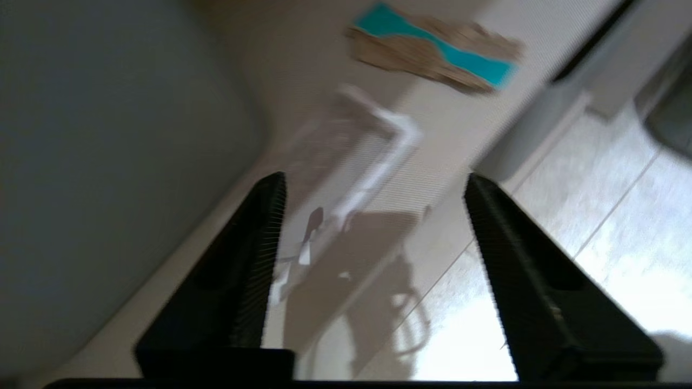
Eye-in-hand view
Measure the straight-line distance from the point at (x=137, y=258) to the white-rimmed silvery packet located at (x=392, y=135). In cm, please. 20.6 centimeters
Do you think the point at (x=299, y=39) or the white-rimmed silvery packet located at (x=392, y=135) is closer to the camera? the white-rimmed silvery packet located at (x=392, y=135)
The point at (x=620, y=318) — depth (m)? 0.071 meters
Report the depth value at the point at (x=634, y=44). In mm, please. 520 millimeters
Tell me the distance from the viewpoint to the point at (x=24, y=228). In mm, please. 167 millimeters
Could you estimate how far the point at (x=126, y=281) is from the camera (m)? 0.242 meters
